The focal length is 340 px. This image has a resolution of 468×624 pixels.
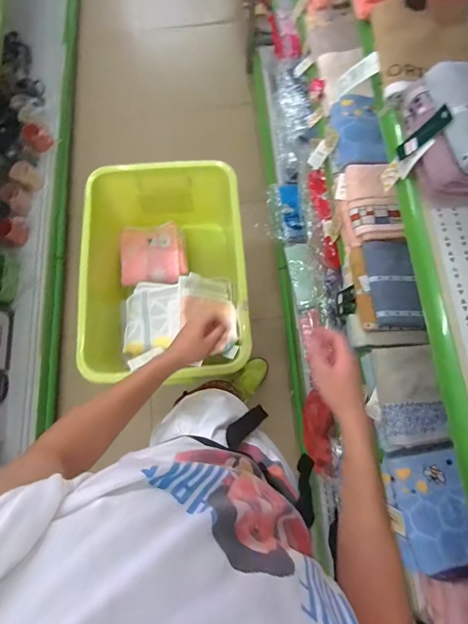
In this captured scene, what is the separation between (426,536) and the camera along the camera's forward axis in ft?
2.218

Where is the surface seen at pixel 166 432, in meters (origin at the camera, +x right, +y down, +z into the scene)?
(-0.112, 0.193, 0.568)

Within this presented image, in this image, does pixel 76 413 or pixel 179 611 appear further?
pixel 76 413

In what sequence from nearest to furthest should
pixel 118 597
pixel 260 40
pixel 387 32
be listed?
pixel 118 597 → pixel 387 32 → pixel 260 40

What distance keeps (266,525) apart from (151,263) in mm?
838

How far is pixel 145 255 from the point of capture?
1.055 metres

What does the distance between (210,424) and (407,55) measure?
71.3 centimetres

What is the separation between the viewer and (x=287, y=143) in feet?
4.441

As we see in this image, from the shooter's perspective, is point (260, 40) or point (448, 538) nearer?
point (448, 538)

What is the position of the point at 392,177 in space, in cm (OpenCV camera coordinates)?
(28.0, -24.1, 58.8)

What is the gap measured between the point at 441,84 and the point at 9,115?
7.061 feet

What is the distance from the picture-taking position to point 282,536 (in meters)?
0.363

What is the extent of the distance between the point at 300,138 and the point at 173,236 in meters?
0.674

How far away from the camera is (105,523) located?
0.216 metres

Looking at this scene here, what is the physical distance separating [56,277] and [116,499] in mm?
1673

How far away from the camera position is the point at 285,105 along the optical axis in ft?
4.436

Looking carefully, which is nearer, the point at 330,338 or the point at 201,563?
the point at 201,563

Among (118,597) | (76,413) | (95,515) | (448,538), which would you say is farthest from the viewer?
(448,538)

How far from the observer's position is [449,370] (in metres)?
0.508

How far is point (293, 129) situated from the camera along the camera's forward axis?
1.315 meters

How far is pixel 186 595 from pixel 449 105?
0.624 metres

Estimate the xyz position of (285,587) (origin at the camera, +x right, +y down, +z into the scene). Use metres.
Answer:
(0.037, 0.200, 0.266)

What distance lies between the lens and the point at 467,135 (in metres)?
0.446
